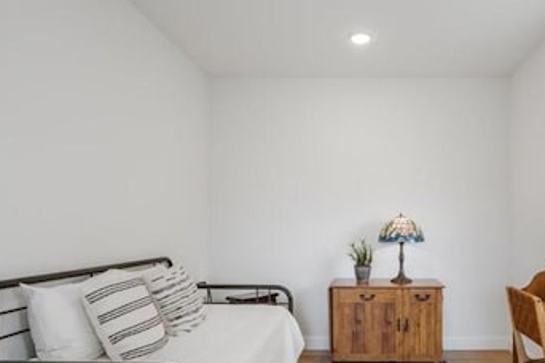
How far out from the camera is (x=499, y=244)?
3802mm

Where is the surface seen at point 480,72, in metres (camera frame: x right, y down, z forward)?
(1.85, -0.98, 3.85)

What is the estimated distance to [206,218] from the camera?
432 cm

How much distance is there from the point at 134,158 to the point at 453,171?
103 inches

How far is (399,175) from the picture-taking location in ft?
13.3

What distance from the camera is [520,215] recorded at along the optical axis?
11.7 feet

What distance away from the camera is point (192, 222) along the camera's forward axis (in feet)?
13.1

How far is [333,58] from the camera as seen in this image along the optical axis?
3754mm

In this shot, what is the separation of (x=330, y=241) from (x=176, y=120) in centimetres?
164

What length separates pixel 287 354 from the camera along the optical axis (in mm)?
2847

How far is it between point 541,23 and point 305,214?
2.42 metres

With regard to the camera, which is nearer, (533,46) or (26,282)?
(26,282)

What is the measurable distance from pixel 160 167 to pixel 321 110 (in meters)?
1.56

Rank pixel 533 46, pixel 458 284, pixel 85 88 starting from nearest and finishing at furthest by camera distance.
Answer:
pixel 85 88 → pixel 533 46 → pixel 458 284

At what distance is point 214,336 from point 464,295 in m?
2.50

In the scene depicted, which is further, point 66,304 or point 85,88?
point 85,88

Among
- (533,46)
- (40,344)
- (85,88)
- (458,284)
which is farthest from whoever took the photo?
(458,284)

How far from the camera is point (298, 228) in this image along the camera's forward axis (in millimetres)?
4193

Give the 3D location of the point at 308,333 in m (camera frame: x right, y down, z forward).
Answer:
(0.34, 1.40, 4.07)

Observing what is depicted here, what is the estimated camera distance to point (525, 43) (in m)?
3.21

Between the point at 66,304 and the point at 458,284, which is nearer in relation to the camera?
the point at 66,304

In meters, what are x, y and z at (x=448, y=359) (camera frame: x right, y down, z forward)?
(1.49, 1.52, 3.53)

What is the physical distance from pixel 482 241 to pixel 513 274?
41 cm
